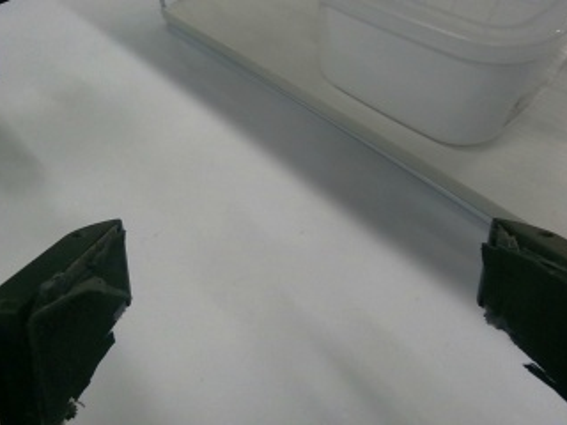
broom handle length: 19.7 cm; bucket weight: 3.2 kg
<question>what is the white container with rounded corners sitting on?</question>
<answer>a flat, pale board or tray</answer>
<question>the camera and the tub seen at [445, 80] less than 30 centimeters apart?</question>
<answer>yes</answer>
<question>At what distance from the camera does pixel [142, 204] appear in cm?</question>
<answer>roughly 22.0 centimeters</answer>
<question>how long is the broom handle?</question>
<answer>the broom handle is 19.7 cm long.</answer>
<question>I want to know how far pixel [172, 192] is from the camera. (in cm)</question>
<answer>roughly 22.4 centimeters</answer>
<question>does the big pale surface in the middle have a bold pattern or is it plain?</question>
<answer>it's plain, with just some soft shadows and a few faint specks.</answer>
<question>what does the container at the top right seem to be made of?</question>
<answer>it looks like it's made of plastic.</answer>
